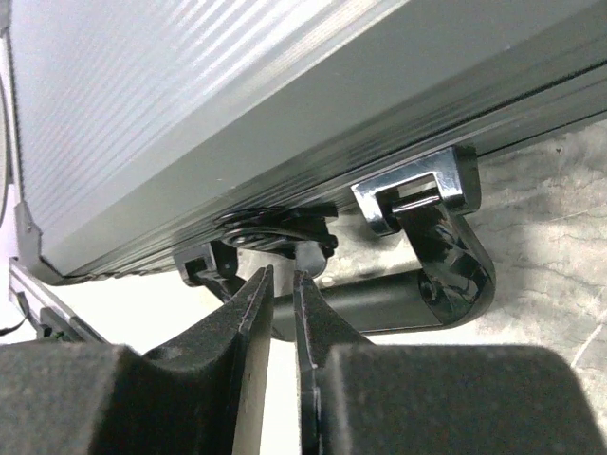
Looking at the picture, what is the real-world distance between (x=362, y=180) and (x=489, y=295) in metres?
0.06

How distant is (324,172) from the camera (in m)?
0.12

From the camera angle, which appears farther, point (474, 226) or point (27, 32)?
point (27, 32)

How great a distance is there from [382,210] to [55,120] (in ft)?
0.54

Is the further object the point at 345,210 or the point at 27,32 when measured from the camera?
the point at 27,32

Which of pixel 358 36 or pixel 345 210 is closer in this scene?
pixel 358 36

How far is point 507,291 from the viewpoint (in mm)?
154

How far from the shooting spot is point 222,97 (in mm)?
103

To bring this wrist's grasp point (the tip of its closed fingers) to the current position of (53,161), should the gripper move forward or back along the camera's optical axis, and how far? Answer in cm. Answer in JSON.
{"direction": "forward", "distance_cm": 4.7}

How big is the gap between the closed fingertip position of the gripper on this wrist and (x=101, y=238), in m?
0.08

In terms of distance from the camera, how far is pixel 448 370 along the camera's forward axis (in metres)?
0.03

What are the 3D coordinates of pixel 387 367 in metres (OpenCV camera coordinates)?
(0.007, 0.011, 0.032)

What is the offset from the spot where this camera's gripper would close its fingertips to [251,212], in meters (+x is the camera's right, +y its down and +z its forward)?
(-0.011, -0.023, 0.000)

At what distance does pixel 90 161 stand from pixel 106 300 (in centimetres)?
28.6

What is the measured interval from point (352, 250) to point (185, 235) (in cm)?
8.0

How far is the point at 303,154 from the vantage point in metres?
0.10

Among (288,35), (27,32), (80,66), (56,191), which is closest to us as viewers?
(288,35)

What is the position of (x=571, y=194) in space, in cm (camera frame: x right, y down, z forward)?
(9.0, -1.1, 13.9)

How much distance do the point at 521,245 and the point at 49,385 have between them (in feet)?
0.51

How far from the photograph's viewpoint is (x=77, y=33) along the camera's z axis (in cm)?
17.2

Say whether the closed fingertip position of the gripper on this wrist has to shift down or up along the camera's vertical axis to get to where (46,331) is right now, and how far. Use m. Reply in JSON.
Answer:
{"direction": "down", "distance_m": 0.109}

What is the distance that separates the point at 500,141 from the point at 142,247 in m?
0.15

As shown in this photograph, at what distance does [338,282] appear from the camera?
0.681 ft

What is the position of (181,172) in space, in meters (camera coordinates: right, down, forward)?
(-0.036, -0.016, 0.120)

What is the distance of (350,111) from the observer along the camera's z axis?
85 mm

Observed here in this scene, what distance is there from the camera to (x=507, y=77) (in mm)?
75

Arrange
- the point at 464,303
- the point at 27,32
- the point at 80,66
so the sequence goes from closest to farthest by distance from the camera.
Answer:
the point at 464,303 → the point at 80,66 → the point at 27,32
